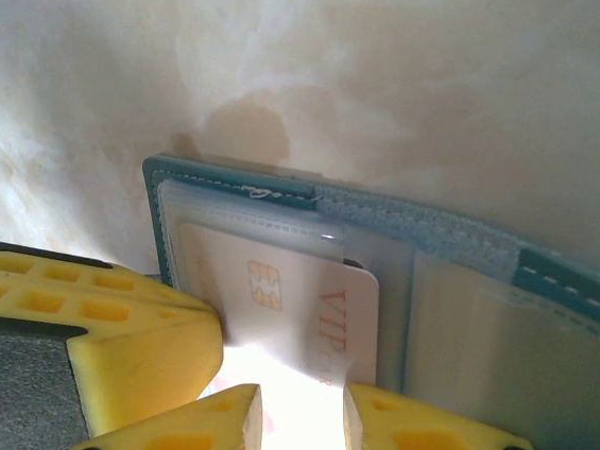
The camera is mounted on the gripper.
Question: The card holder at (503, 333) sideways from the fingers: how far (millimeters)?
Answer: Approximately 33 millimeters to the right.

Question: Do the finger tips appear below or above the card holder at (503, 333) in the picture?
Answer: In the picture, the finger tips are below the card holder at (503, 333).

